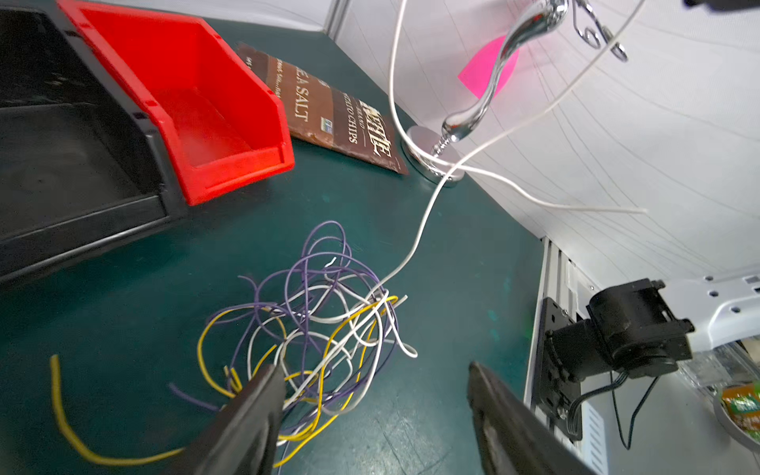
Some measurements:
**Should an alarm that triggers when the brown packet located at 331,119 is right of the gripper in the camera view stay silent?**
yes

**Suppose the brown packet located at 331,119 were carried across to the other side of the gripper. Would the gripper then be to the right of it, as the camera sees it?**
no

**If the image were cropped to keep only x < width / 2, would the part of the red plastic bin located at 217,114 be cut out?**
no

